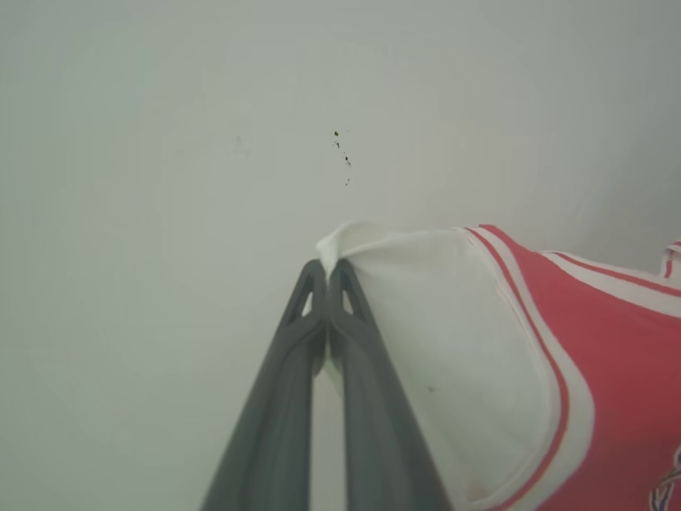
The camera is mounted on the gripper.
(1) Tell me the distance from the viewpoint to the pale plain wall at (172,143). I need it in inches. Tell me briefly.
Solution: Roughly 12.3 inches.
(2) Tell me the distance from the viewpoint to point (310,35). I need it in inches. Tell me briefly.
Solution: Roughly 12.2 inches.
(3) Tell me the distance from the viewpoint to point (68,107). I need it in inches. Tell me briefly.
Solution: Roughly 11.0 inches.
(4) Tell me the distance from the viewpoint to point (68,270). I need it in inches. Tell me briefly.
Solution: Roughly 11.9 inches.
